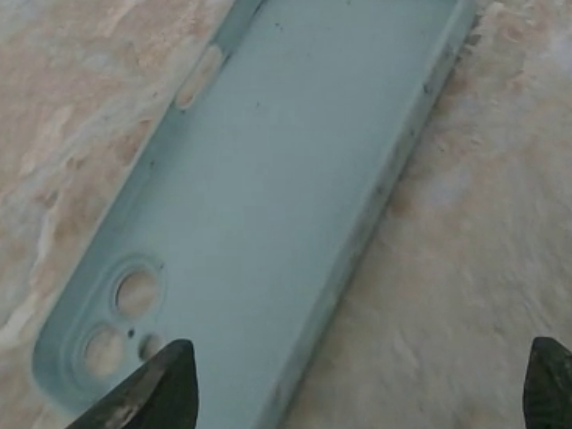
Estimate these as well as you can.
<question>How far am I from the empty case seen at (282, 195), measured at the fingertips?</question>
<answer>I estimate 0.078 meters.</answer>
